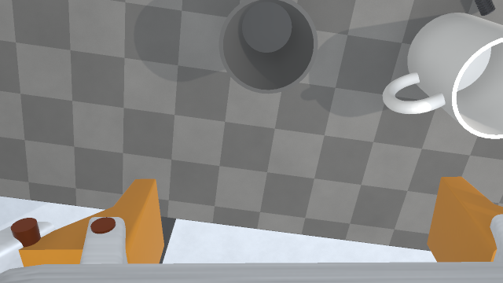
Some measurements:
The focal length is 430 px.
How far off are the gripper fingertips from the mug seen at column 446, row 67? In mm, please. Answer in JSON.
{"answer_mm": 253}
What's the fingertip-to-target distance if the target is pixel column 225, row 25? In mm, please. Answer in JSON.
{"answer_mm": 221}
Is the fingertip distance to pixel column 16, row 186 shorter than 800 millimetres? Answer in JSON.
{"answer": true}
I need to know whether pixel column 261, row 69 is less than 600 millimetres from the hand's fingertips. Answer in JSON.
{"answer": true}
